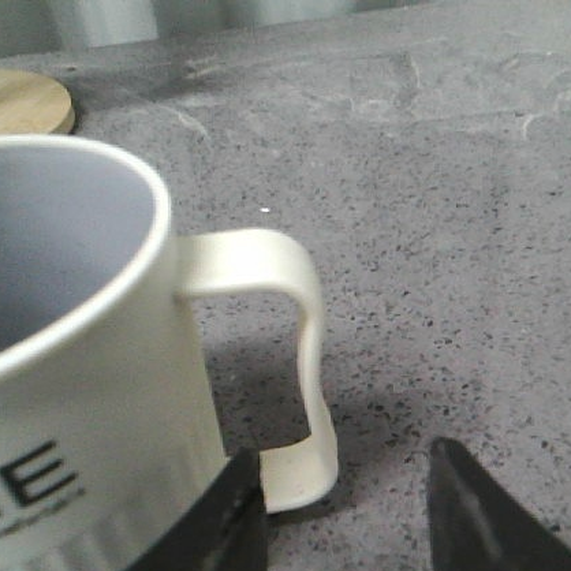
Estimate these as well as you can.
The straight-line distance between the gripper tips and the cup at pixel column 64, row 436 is 5 cm.
